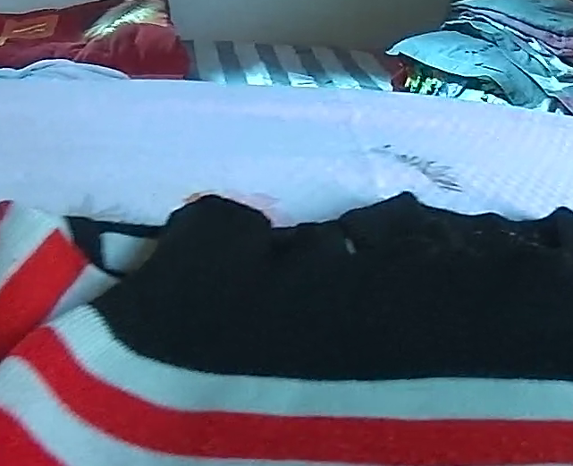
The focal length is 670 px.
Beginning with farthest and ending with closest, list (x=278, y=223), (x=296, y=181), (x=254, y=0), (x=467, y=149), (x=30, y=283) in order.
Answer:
(x=254, y=0), (x=467, y=149), (x=296, y=181), (x=278, y=223), (x=30, y=283)

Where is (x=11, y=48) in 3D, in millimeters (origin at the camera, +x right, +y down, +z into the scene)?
(-577, -419, 1312)

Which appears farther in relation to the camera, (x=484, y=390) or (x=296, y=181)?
(x=296, y=181)

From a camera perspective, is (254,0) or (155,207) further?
(254,0)

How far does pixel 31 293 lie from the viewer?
0.21 metres

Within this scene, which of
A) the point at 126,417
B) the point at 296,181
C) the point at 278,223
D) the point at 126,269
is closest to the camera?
the point at 126,417

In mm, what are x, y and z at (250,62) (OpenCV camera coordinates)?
(-85, -420, 1592)

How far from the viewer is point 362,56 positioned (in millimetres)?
1747

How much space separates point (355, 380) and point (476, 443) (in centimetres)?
4.3

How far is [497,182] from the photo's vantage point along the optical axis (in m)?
0.39

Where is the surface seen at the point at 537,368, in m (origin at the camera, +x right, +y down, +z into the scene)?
(0.084, 0.043, 0.209)

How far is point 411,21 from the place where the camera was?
6.054 feet

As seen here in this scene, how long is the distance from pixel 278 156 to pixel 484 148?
145 millimetres

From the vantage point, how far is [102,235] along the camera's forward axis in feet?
0.87

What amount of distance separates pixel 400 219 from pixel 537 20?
984 millimetres

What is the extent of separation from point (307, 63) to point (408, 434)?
4.974 feet

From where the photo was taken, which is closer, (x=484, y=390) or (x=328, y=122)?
(x=484, y=390)

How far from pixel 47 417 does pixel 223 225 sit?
4.86 inches

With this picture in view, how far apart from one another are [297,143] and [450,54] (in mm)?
974

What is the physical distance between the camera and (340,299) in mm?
243

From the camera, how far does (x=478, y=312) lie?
9.59 inches

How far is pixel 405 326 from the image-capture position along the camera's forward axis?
0.23 m

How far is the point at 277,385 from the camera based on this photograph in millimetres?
201
